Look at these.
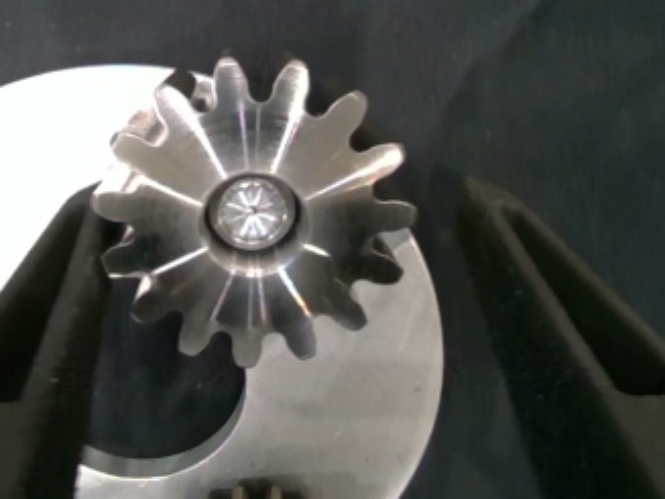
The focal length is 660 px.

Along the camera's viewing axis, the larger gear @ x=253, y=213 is 4.1in out.
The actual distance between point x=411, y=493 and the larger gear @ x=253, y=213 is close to 3.8in.
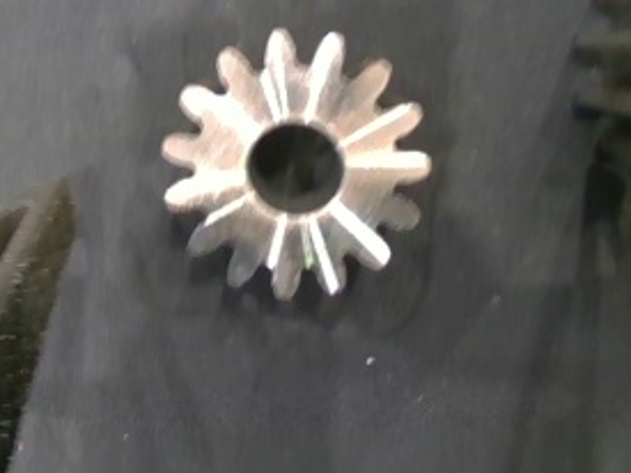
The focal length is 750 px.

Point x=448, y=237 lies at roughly 5.7in from the camera.
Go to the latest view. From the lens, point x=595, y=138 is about 5.5in away.
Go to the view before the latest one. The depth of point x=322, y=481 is 6.0in.
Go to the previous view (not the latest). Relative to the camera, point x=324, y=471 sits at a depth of 6.0in.
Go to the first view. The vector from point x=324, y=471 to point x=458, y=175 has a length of 2.8in.
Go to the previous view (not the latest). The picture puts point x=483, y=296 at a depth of 4.6in.
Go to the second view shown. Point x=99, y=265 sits 5.7in from the camera.
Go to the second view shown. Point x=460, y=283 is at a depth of 5.8in.
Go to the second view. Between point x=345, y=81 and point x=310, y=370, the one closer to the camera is point x=345, y=81.
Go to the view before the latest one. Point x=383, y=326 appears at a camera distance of 5.6in.
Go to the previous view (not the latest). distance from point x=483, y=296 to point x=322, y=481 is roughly 2.5in
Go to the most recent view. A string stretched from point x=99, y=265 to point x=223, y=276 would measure 1.0in.
